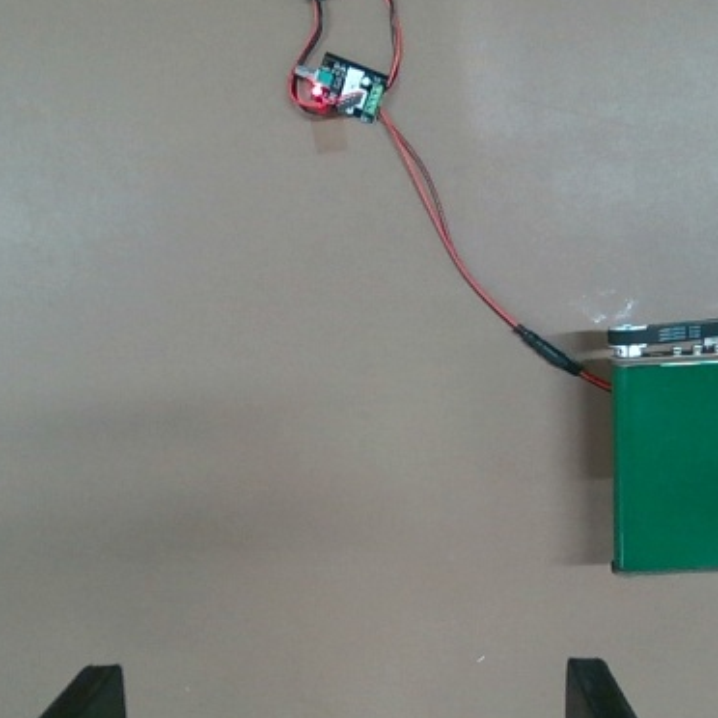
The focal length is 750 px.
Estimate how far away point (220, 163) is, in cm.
55.7
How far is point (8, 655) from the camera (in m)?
0.63
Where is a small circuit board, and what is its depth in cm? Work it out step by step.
Pixel: (346, 87)
Edge pixels: (301, 70), (380, 100)
Size in the image = sqrt((380 - 301)^2 + (100 - 70)^2) = 85 px
Real size ≈ 6.1 cm
Depth = focal length * real size / size in the image = 750 * 6.1 / 85 = 53.8 cm
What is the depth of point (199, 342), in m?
0.58
